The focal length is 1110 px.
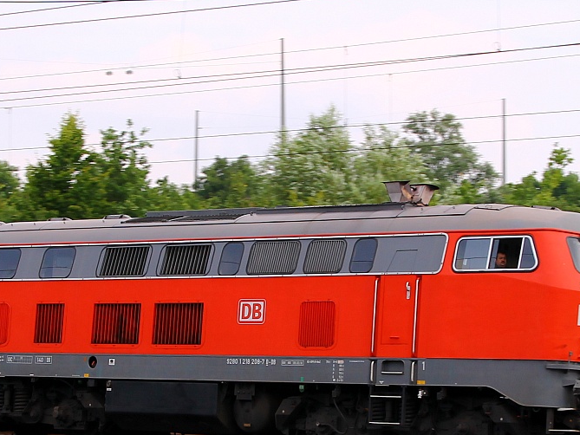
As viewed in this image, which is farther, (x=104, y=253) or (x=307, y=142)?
(x=307, y=142)

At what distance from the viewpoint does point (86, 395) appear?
18.8m

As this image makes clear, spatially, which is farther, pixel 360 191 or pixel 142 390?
pixel 360 191

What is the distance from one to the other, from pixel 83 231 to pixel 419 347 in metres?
6.47

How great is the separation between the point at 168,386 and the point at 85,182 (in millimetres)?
14723

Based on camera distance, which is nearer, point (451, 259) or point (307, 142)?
point (451, 259)

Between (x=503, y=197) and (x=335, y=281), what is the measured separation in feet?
59.5

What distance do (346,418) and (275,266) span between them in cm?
256

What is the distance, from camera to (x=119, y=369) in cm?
1835

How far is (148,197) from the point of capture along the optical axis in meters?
33.8

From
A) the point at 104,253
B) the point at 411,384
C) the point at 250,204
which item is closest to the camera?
the point at 411,384

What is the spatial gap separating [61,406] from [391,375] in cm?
628

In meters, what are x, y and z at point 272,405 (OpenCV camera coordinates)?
(-0.27, 2.98, 17.57)

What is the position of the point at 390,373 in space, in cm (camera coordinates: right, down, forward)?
(146, 226, 1619)

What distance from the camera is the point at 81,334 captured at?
1873 cm

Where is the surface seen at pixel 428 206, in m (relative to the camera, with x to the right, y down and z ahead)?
(2.13, -0.17, 17.16)

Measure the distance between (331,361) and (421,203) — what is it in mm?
2990

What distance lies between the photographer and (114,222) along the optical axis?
63.3 feet

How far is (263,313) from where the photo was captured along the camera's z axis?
1721cm

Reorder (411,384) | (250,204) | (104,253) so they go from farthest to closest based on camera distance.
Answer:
(250,204)
(104,253)
(411,384)

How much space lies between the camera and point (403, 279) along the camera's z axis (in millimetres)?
16228

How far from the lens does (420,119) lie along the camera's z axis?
235 ft

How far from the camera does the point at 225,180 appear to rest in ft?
228
